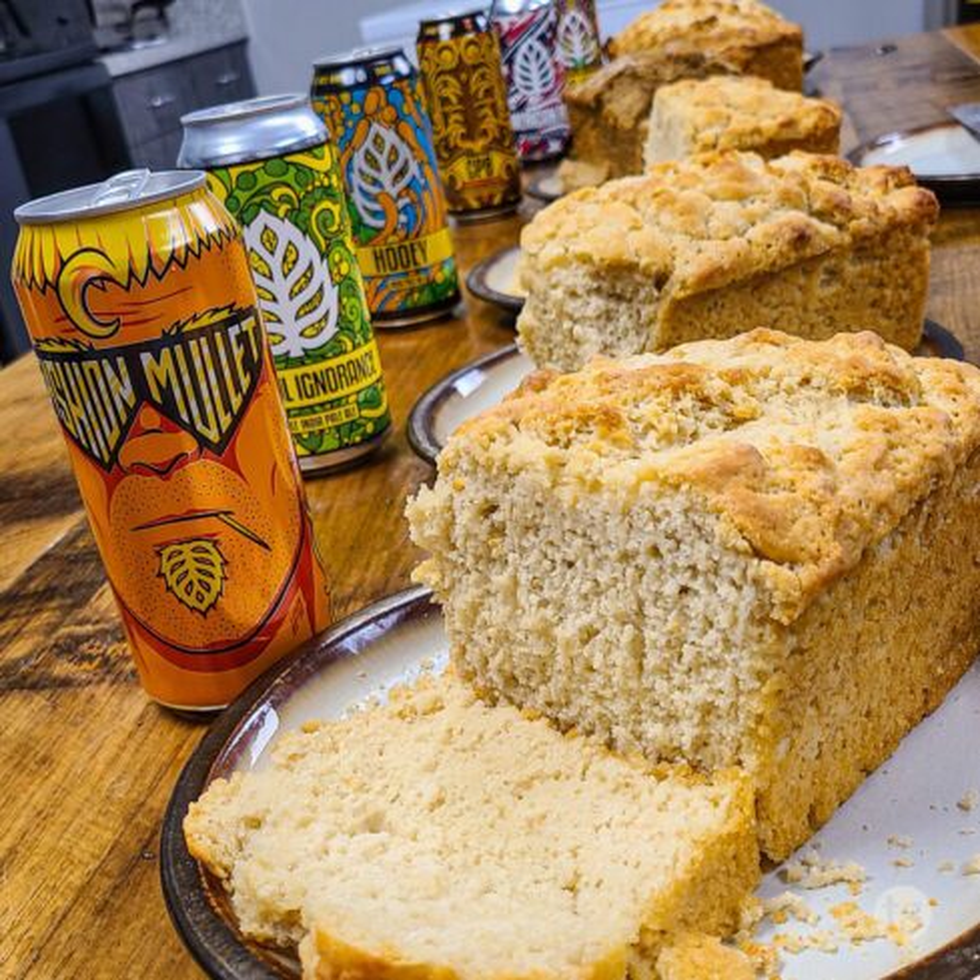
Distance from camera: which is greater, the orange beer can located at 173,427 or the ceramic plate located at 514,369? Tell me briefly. The ceramic plate lies farther out.
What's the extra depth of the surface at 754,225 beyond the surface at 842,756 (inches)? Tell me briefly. Something like 7.9 inches.
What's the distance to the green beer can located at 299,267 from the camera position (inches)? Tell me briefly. 28.8 inches.
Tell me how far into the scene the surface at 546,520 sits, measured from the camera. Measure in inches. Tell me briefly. Looks like 22.5 inches.
